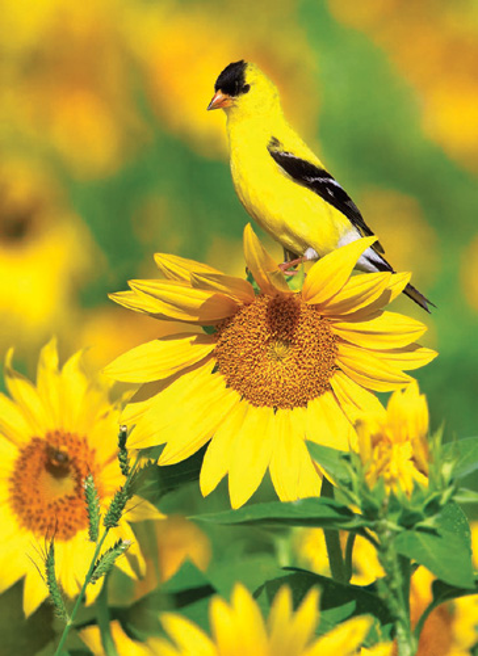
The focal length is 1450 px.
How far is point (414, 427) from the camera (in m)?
0.503
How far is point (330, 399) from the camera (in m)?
0.614
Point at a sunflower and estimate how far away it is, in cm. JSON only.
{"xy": [264, 365], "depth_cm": 61.7}
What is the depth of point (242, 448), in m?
0.603
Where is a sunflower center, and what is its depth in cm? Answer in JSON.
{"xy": [277, 352], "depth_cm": 61.4}
